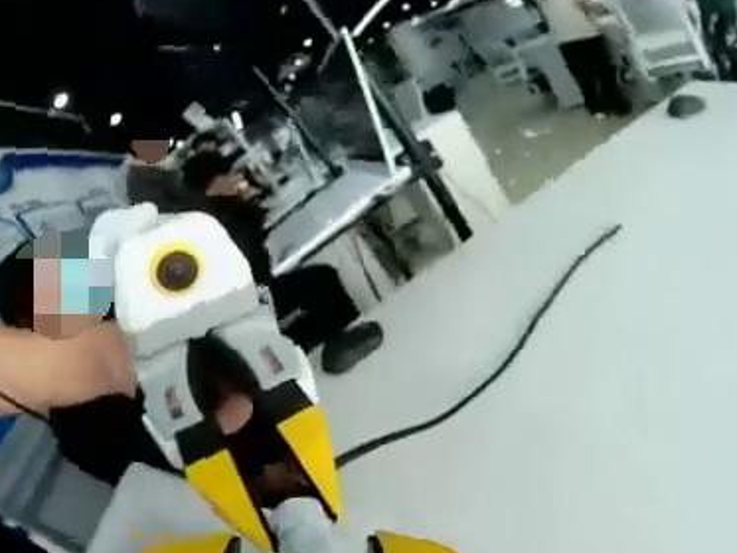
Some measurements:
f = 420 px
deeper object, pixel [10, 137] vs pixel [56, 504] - Pixel [10, 137]
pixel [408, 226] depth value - 2.95 meters
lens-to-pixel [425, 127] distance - 1.91 meters
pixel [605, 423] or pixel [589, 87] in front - Pixel [605, 423]
